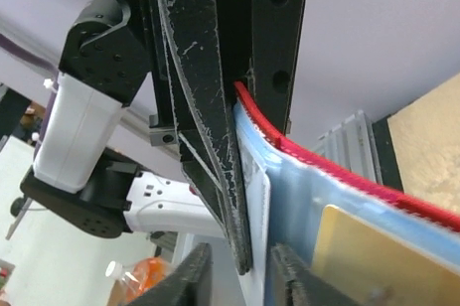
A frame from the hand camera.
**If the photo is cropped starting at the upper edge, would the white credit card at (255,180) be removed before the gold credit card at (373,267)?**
yes

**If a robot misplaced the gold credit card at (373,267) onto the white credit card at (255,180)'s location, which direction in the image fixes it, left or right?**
right

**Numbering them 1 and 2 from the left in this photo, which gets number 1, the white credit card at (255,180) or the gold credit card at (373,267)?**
the white credit card

